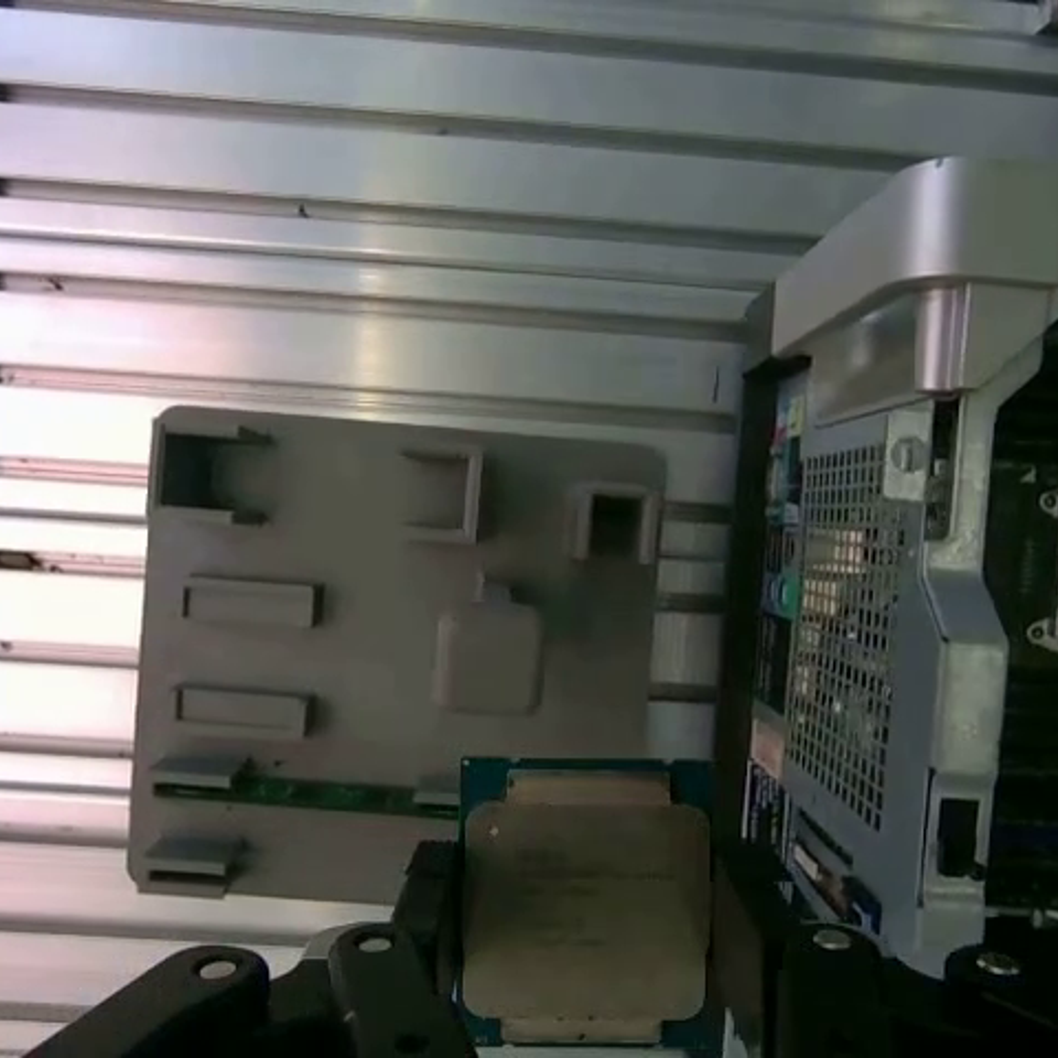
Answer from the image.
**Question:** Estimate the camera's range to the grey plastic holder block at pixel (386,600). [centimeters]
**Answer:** 37.2 cm

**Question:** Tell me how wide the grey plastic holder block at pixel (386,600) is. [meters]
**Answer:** 0.216 m

